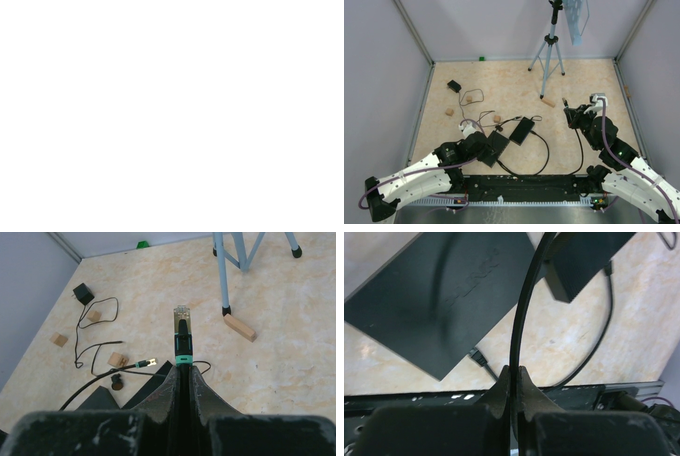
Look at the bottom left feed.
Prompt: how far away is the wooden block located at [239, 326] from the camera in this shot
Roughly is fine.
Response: 42 cm

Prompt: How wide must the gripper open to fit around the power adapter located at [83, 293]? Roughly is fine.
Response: 5 cm

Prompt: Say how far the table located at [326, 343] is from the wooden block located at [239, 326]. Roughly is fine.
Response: 16 cm

